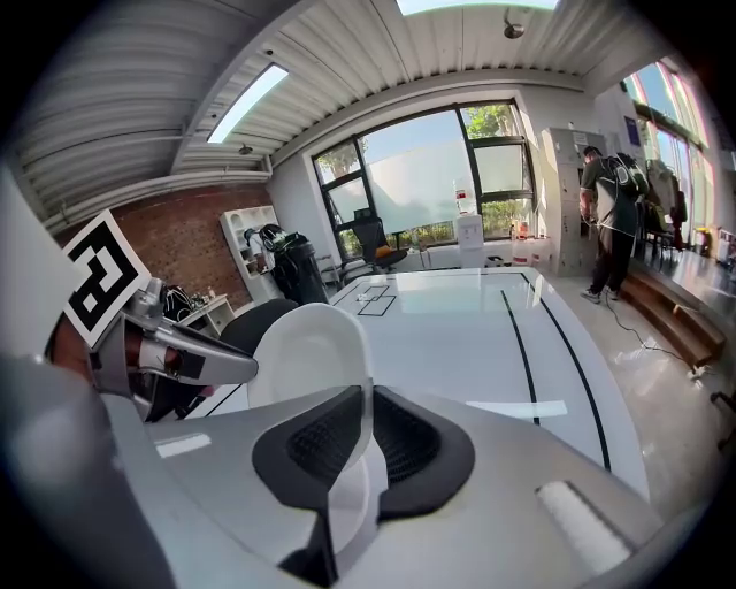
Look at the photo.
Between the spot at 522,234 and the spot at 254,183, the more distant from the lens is the spot at 254,183.
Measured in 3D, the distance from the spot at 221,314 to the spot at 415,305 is two hundred eighty-two centimetres.
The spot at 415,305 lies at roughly thirty-eight centimetres from the camera.
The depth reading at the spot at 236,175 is two hundred five centimetres.
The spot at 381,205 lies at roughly two hundred seventy-three centimetres from the camera.
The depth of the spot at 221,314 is two hundred eight centimetres.
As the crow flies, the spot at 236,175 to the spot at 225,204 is fifty-three centimetres.
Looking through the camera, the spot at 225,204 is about two hundred twenty-six centimetres away.
